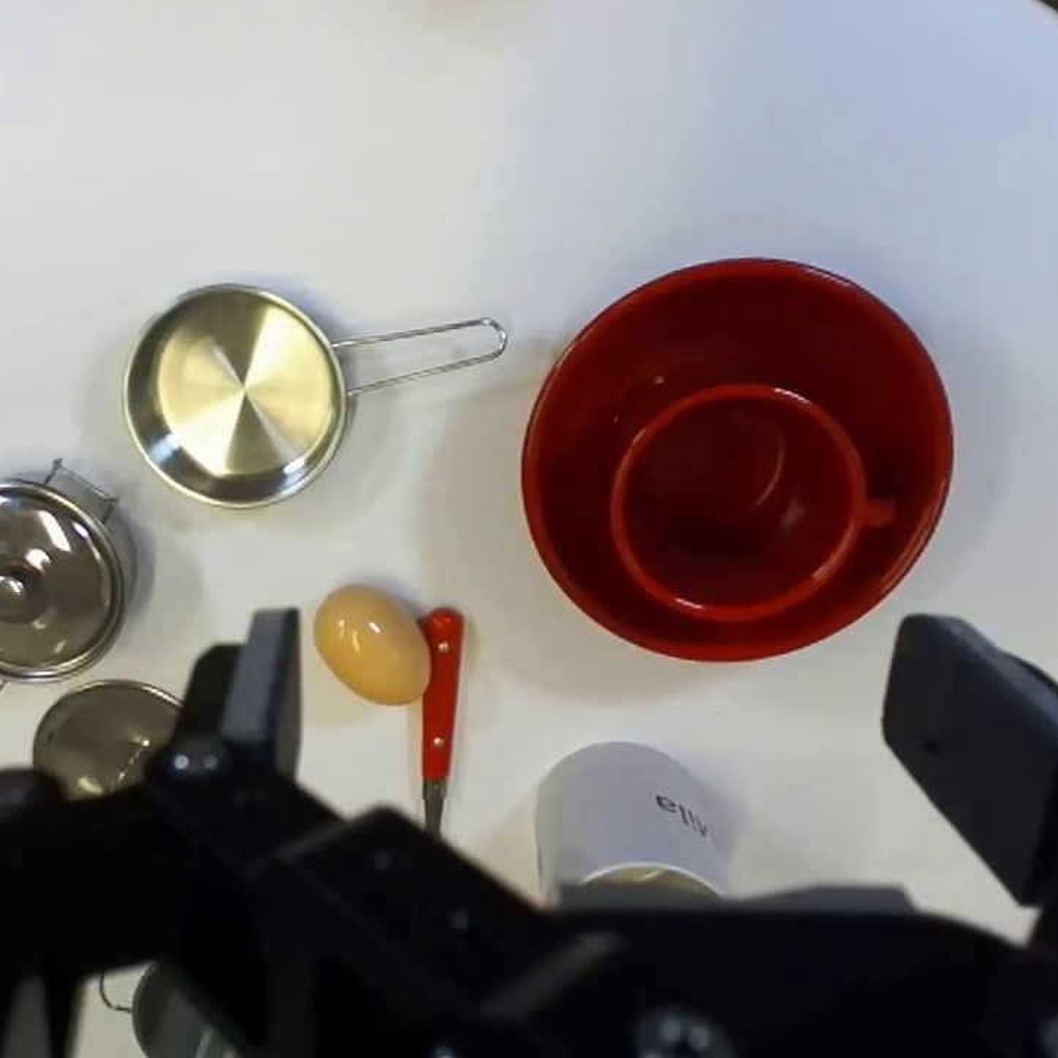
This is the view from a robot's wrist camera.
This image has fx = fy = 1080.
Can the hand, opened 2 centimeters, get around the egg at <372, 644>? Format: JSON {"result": false}
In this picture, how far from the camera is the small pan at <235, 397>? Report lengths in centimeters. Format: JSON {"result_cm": 48.4}
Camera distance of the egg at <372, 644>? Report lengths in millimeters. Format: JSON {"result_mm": 484}
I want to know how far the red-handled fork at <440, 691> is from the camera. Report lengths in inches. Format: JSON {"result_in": 20.3}
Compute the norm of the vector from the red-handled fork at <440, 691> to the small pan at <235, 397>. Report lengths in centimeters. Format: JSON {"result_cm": 16.9}
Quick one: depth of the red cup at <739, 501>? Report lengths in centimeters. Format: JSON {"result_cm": 47.2}
